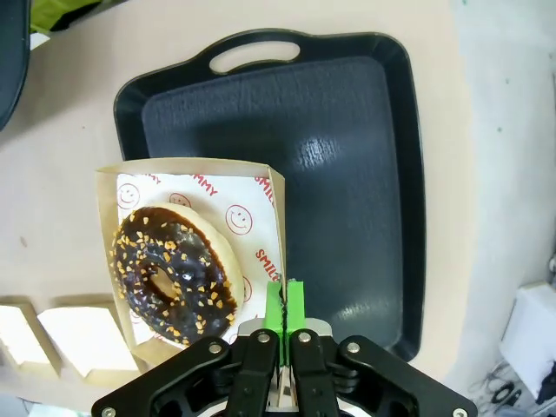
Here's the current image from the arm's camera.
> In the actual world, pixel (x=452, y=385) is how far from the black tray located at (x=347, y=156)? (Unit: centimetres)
I get 207.1 cm.
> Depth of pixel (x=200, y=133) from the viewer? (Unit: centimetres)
29.9 cm, roughly.
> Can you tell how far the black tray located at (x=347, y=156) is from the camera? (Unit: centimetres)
It's about 30.8 cm away.
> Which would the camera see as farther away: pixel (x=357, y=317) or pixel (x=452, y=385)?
Looks like pixel (x=452, y=385).
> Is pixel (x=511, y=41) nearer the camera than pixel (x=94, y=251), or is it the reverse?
Pixel (x=94, y=251) is closer.
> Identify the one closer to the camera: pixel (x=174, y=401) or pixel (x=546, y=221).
Pixel (x=174, y=401), it seems.
